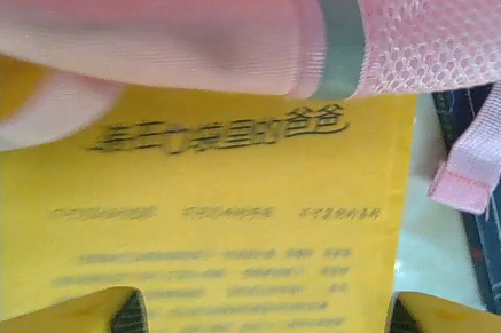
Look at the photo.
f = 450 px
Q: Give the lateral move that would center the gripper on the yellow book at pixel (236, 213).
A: That's 10 millimetres left.
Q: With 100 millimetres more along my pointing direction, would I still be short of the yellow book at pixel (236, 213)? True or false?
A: False
